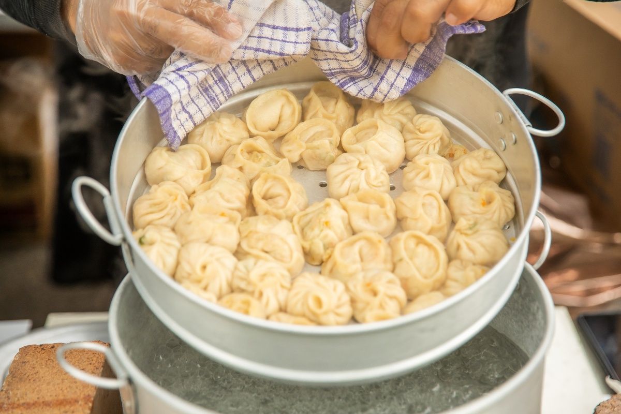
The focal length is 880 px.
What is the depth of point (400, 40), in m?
0.80
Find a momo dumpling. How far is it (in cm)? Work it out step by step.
Location: (357, 256)
Edges: (321, 268), (388, 246)
Apparent size = √((388 - 321)² + (268 - 246)²) = 71 px
Actual size ≈ 5.8 cm
Distance from the camera = focal length × actual size / apparent size = 880 × 5.8 / 71 = 71.9 cm
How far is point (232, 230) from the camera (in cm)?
73.0
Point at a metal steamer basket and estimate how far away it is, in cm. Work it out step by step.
Location: (353, 340)
Edges: (136, 288), (535, 198)
Apparent size = √((535 - 136)² + (288 - 198)²) = 409 px
Actual size ≈ 29.9 cm
Distance from the camera = focal length × actual size / apparent size = 880 × 29.9 / 409 = 64.3 cm
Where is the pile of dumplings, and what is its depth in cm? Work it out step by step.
Location: (335, 231)
Edges: (133, 209), (512, 212)
Apparent size = √((512 - 133)² + (212 - 209)²) = 379 px
Actual size ≈ 32.4 cm
Distance from the camera = focal length × actual size / apparent size = 880 × 32.4 / 379 = 75.2 cm
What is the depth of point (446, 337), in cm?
63.8
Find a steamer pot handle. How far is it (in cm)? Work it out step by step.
Location: (89, 215)
Edges: (77, 177), (118, 245)
Apparent size = √((118 - 77)² + (245 - 177)²) = 79 px
Actual size ≈ 6.0 cm
Distance from the camera = focal length × actual size / apparent size = 880 × 6.0 / 79 = 66.8 cm
